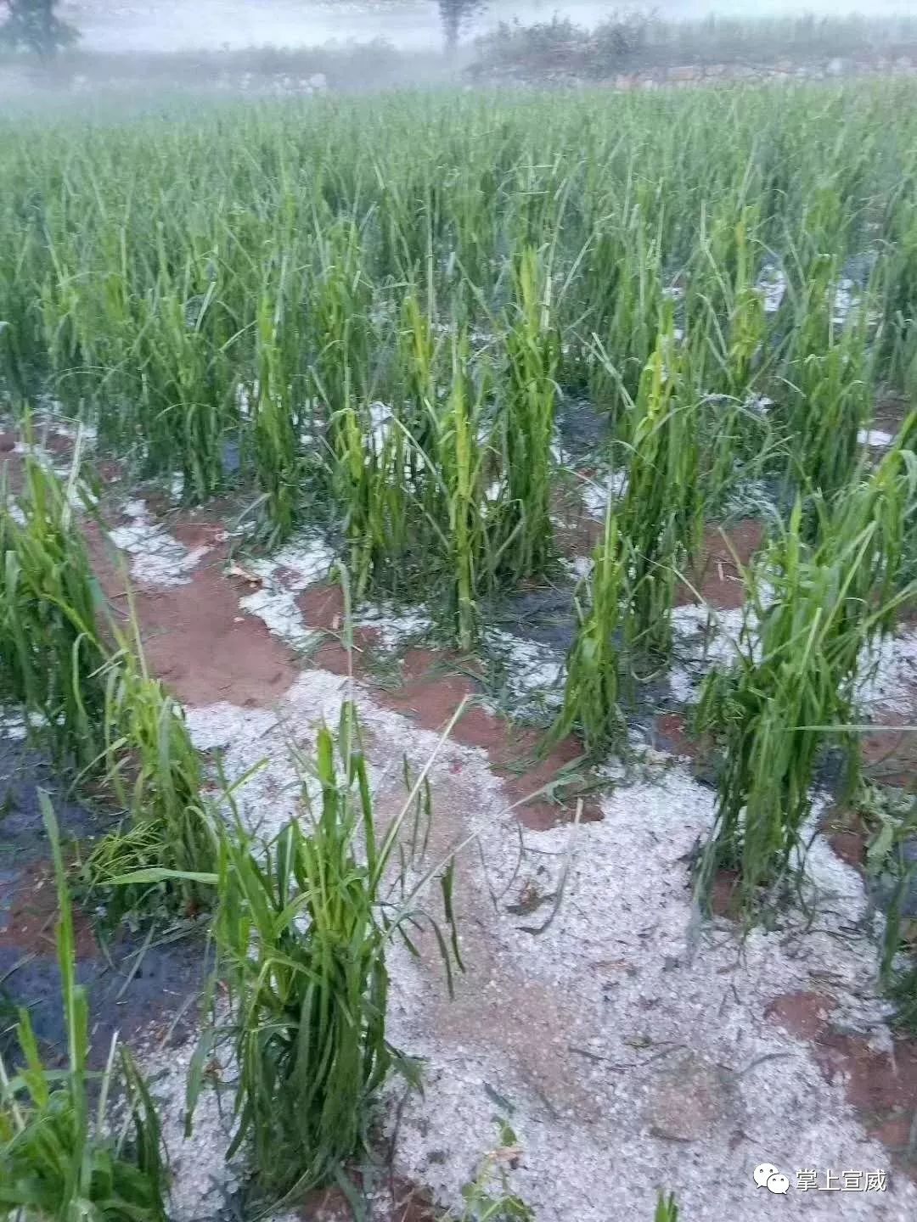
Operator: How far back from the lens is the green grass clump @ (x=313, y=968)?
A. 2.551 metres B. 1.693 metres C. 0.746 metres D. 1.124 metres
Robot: B.
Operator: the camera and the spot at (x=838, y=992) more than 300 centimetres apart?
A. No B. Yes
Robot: A.
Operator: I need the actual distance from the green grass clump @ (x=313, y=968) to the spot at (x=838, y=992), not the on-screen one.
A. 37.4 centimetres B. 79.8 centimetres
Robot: B.
